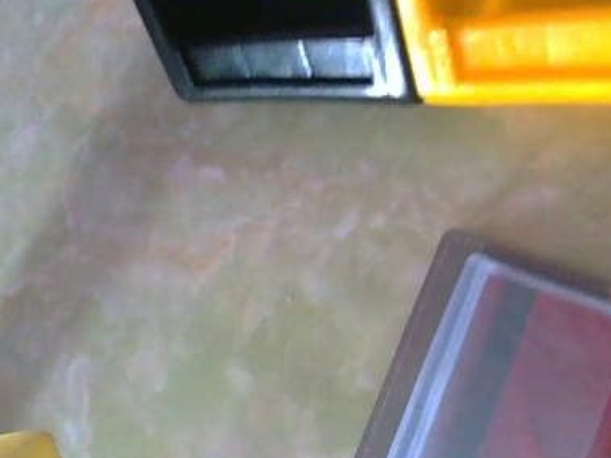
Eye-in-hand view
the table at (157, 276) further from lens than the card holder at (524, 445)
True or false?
True.
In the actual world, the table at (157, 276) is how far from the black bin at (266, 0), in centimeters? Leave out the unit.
14.3
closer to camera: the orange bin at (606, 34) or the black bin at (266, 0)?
orange bin
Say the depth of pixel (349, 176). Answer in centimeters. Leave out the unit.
25.8
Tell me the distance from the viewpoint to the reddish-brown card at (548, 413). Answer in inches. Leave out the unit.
7.3
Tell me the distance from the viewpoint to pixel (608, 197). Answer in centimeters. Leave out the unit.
19.7
